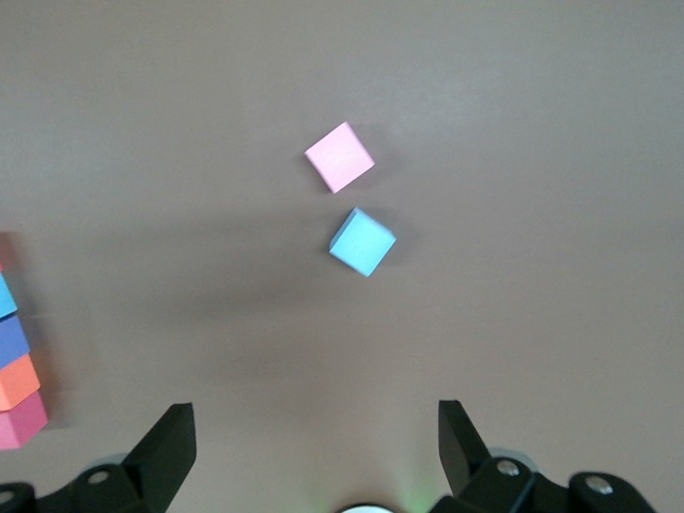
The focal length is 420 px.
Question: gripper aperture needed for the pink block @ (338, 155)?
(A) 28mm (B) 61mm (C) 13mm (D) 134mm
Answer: (B) 61mm

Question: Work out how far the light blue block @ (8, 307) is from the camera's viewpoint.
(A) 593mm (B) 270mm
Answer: (A) 593mm

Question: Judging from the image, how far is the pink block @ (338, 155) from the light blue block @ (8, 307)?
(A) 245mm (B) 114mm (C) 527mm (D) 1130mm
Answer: (C) 527mm

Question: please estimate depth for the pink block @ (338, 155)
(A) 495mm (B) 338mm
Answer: (A) 495mm

